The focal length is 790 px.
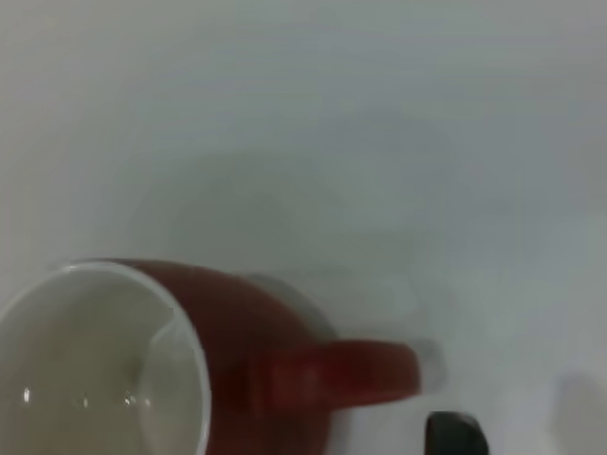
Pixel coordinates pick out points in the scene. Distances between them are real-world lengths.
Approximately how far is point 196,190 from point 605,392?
156 millimetres

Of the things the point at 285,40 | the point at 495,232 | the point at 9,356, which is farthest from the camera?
the point at 285,40

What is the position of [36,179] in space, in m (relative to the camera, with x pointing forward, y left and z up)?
(0.318, 0.106, 0.019)

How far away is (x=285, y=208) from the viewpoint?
0.281 metres

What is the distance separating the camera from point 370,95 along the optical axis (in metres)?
0.279

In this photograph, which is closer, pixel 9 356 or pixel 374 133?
pixel 9 356

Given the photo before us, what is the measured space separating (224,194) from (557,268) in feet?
0.392

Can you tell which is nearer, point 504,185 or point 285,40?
point 504,185

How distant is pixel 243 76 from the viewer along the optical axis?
297mm

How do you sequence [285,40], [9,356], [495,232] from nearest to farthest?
[9,356]
[495,232]
[285,40]

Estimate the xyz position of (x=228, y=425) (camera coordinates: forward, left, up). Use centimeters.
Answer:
(19.1, 1.8, -4.8)

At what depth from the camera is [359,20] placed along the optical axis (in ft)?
0.940

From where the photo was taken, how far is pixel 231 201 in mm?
289

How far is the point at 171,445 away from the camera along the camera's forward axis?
27.0 cm

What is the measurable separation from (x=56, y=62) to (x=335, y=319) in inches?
6.31

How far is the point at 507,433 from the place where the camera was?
0.241 metres

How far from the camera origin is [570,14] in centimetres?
26.3

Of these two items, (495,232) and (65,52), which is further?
(65,52)

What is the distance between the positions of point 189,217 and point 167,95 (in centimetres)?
5.0

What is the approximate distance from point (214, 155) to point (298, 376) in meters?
0.123

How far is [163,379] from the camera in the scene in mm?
274

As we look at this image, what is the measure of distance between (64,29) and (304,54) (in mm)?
106

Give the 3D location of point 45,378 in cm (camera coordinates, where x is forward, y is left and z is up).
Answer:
(23.9, 7.8, -4.6)
